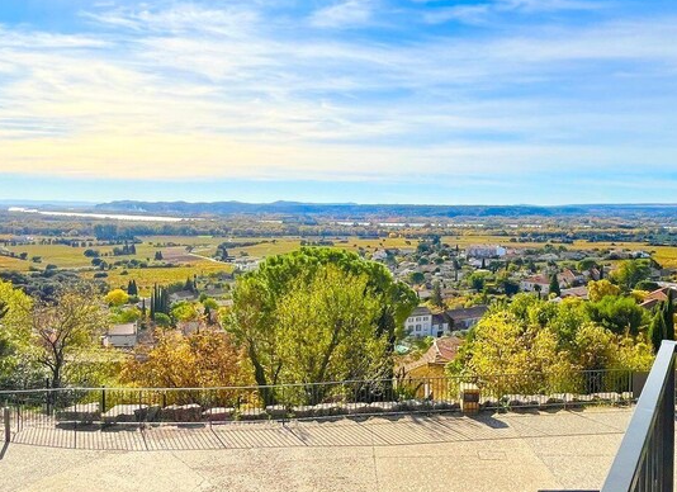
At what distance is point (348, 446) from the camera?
10311 mm

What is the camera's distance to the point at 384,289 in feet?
79.9

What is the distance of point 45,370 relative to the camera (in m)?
24.0

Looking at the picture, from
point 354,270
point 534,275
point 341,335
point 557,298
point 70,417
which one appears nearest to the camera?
point 70,417

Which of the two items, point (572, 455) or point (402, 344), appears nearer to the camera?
point (572, 455)

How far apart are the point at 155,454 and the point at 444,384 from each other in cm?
679

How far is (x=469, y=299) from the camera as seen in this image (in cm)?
6874

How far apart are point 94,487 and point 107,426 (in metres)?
3.16

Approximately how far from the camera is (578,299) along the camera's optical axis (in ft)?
137

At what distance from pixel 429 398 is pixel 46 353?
17.3m

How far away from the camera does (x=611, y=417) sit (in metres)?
11.5

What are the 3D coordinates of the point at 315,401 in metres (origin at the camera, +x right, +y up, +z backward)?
(-0.53, -3.62, -15.95)

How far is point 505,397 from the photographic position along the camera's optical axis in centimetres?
1260

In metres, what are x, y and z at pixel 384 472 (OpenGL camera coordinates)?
(0.63, -3.06, -9.17)

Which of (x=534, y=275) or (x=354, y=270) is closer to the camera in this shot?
(x=354, y=270)

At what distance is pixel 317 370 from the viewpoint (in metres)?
18.0

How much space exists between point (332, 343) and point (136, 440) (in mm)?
7548

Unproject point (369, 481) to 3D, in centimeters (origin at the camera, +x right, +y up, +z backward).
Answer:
(41, -308, -889)

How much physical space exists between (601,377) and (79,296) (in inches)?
721

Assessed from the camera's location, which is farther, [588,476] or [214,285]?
[214,285]

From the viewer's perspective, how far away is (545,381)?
15.9 meters

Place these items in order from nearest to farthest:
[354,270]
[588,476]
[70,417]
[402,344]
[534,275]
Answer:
[588,476]
[70,417]
[354,270]
[402,344]
[534,275]

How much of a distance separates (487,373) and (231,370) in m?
7.89
